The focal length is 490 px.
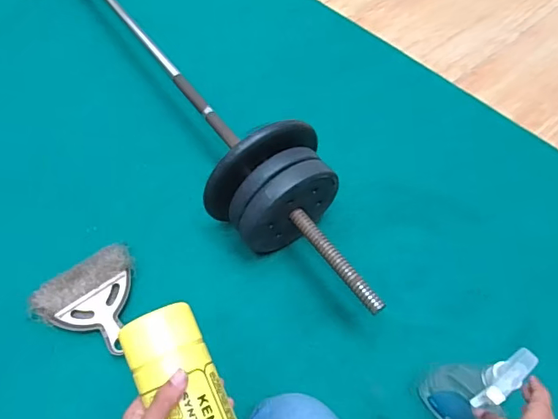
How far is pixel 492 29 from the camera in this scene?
1218mm

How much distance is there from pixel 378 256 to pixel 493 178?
30.0cm

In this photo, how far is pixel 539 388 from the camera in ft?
1.923

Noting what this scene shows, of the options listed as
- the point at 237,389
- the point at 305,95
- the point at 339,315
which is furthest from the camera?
the point at 305,95

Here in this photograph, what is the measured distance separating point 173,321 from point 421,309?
21.80 inches

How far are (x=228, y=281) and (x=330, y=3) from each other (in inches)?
32.07

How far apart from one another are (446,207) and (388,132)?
0.612 feet

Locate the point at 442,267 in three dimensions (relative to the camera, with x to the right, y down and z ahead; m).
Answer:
(0.289, 0.104, 0.906)

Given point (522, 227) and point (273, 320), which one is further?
point (522, 227)

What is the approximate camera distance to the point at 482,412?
0.583 meters

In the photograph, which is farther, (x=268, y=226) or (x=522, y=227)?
(x=522, y=227)

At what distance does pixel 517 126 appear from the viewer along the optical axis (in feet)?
3.362

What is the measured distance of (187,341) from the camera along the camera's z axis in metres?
0.404

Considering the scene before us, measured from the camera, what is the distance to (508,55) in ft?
3.818

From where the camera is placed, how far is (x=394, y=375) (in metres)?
0.746

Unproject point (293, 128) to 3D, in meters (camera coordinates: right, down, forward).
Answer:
(0.020, -0.122, 0.742)

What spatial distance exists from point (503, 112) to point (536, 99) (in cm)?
8.0

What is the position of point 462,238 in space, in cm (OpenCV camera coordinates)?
(34.0, 5.5, 95.0)

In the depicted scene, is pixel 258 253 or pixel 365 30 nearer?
pixel 258 253

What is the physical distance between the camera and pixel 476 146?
1.009 m

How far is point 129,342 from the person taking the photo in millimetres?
399

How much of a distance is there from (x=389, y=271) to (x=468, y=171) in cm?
28.7

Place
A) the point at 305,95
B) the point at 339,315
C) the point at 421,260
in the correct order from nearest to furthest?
1. the point at 339,315
2. the point at 421,260
3. the point at 305,95
